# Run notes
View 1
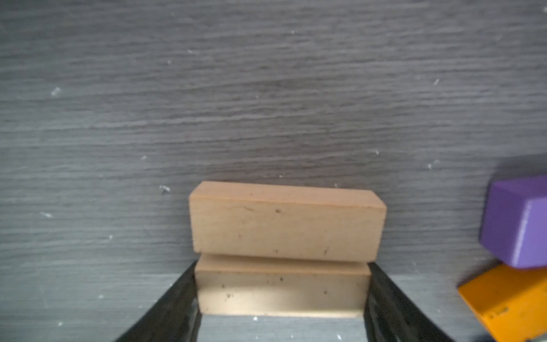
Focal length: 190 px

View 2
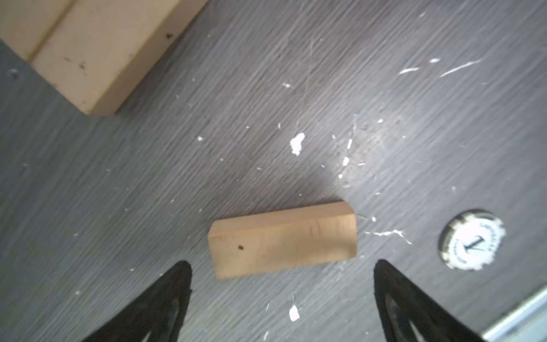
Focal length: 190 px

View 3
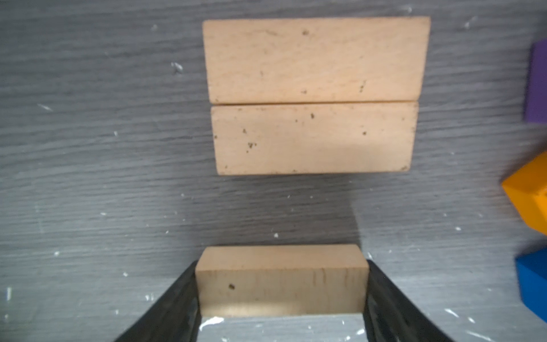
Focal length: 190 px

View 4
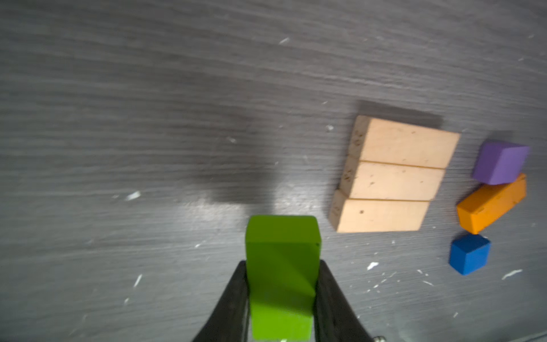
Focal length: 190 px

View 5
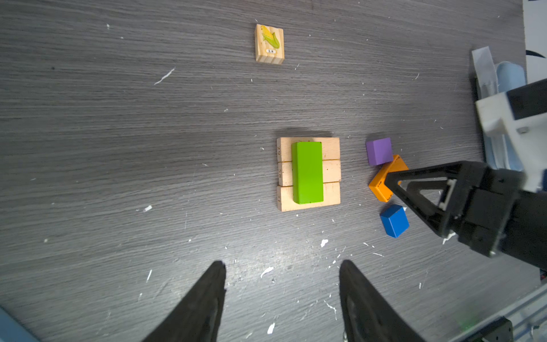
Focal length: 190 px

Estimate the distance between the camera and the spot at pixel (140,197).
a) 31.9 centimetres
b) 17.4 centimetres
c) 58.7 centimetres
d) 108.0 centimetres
b
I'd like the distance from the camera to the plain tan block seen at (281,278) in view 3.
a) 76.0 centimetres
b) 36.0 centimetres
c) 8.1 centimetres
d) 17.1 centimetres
c
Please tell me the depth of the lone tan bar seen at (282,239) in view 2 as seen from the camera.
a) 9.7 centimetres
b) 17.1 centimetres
a
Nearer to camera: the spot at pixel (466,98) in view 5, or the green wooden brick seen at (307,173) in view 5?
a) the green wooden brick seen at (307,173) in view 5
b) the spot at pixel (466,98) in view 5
a
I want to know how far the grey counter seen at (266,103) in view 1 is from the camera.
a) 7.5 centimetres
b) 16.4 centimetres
a
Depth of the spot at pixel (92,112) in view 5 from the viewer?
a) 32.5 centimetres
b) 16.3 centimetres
b
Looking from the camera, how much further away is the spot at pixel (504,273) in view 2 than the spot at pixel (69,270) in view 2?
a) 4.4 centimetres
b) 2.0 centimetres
b
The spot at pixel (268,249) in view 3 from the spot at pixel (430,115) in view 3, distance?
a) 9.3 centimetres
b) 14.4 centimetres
a
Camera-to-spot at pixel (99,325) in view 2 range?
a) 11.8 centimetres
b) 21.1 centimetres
a
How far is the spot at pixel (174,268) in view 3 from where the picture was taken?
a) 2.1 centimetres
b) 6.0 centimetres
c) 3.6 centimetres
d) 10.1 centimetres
d
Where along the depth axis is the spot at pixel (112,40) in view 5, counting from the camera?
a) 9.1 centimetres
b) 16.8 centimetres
b
